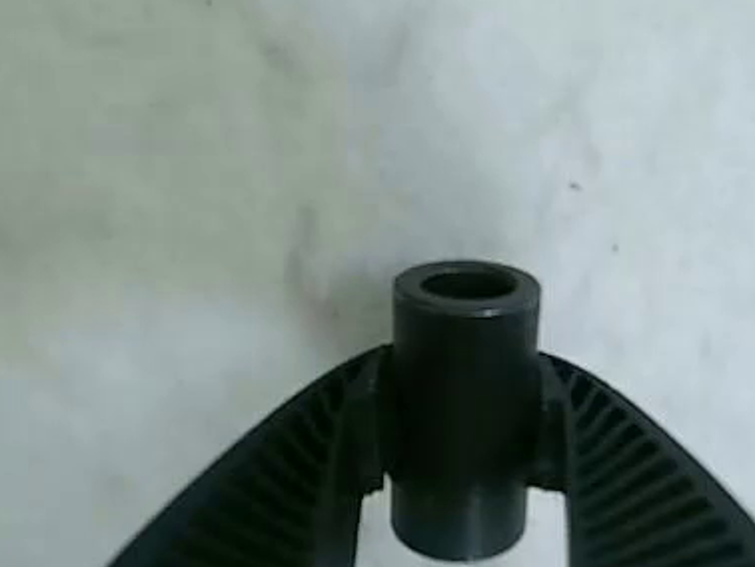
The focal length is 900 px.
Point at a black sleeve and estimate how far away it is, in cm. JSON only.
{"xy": [466, 394], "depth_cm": 11.3}
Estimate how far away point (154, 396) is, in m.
0.142
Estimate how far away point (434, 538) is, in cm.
12.1
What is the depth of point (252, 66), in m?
0.128
